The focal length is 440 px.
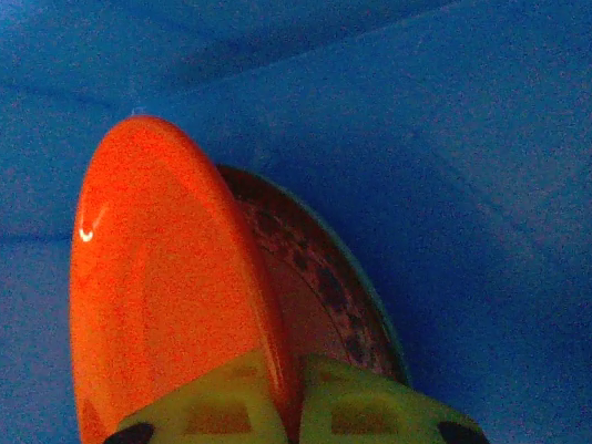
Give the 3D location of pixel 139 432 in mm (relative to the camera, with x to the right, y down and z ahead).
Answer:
(-22, 30, 61)

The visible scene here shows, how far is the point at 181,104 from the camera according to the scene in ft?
0.56

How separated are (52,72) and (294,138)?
8.7 cm

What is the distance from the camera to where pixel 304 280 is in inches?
4.84

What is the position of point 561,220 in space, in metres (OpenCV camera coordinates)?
(0.056, 0.000, 0.091)

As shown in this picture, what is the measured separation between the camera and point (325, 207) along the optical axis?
131mm

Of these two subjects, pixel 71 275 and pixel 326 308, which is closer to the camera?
pixel 326 308

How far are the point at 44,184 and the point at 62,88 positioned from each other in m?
0.04

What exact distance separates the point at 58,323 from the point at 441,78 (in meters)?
0.17

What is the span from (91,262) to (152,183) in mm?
57

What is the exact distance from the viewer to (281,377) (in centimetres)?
7.3

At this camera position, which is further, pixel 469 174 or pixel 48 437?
pixel 48 437

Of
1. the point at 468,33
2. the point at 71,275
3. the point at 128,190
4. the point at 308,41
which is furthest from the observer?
the point at 71,275

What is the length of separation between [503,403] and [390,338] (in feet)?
0.10

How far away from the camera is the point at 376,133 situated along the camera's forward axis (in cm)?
11.8

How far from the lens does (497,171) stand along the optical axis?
99 mm

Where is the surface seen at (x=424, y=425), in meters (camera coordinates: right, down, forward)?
(0.018, 0.029, 0.062)

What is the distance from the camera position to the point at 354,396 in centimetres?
7.1

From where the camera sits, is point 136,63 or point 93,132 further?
point 93,132

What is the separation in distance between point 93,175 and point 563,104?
5.43 inches

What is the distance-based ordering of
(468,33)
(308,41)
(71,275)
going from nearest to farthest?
(468,33) → (308,41) → (71,275)

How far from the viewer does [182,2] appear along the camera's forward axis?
0.334ft

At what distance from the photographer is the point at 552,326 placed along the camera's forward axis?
93 millimetres
